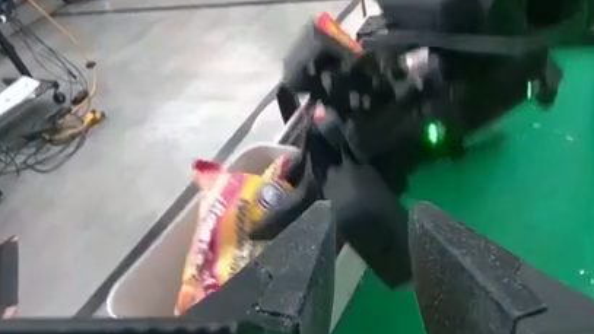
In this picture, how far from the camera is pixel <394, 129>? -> Depth: 264 mm.
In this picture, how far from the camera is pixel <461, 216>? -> Depth: 414 mm.
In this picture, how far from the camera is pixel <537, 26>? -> Depth: 231 mm.
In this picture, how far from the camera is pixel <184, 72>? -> Depth: 2878 mm.
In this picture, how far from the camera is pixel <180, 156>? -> Depth: 2191 mm.
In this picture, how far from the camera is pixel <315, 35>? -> Depth: 255 mm.
